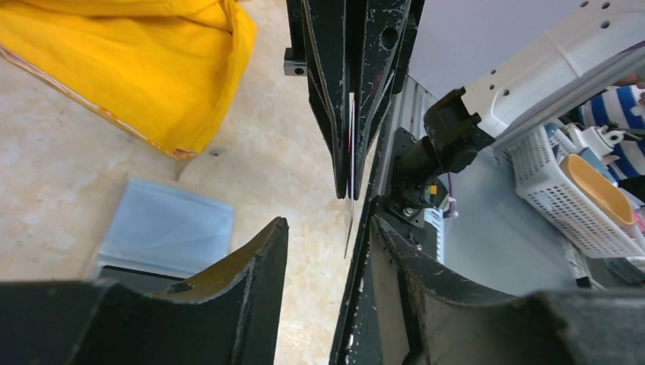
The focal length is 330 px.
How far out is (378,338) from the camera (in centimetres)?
35.1

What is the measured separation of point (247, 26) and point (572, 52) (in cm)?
39.2

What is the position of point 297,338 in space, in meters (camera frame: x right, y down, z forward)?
(-0.029, 0.145, 0.304)

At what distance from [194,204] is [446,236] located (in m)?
0.377

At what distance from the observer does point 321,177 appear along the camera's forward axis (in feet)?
1.410

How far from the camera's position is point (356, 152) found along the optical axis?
16.5 centimetres

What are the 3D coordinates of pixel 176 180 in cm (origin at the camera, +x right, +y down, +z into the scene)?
(-14.5, -0.2, 31.5)

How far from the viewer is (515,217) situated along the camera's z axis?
0.677 metres

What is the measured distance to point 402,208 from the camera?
0.475m

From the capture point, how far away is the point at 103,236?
0.256 m

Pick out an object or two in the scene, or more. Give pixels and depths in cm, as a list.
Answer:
- light blue card (167, 224): 28.1 cm
- white plastic basket (563, 198): 68.0 cm

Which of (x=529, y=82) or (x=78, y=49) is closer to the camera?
(x=78, y=49)

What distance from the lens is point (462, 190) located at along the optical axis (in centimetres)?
61.3

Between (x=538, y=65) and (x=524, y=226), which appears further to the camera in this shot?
(x=524, y=226)

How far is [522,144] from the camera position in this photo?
0.784m

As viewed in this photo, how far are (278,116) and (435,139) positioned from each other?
214 millimetres

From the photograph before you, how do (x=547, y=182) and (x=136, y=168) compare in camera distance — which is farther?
(x=547, y=182)

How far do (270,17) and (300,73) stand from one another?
0.416m
